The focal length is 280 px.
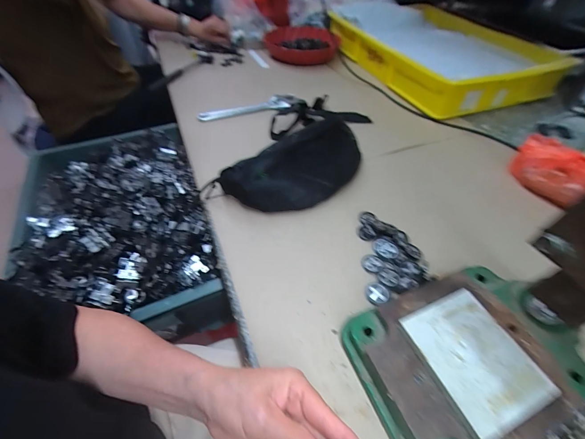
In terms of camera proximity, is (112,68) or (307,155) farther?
(112,68)

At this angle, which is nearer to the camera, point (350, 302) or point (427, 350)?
point (427, 350)

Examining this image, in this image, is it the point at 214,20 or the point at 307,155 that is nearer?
the point at 307,155

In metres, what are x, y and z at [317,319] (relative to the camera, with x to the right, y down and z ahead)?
(0.030, 0.121, 0.337)

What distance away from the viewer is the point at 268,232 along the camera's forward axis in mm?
426

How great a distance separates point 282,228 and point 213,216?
0.116 meters

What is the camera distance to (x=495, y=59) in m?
1.052

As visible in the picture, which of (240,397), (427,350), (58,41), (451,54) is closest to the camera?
(240,397)

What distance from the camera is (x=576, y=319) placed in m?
0.166

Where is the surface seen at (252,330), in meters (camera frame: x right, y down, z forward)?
(-0.050, 0.136, 0.341)

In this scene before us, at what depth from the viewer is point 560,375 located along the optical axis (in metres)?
0.262

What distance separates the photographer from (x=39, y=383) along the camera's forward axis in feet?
0.717

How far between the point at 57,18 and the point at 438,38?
3.672 ft

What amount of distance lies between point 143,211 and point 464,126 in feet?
2.245

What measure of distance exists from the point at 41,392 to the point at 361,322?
0.292 metres

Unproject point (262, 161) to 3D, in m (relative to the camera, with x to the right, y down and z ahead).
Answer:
(-0.046, -0.088, 0.422)

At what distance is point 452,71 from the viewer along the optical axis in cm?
110.6

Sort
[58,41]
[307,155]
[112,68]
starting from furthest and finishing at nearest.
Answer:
[112,68] → [58,41] → [307,155]

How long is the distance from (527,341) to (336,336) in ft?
0.636

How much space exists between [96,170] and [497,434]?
0.723 metres

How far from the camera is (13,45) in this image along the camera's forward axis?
2.079ft

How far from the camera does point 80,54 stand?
67.6 cm

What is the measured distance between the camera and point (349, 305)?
347 millimetres
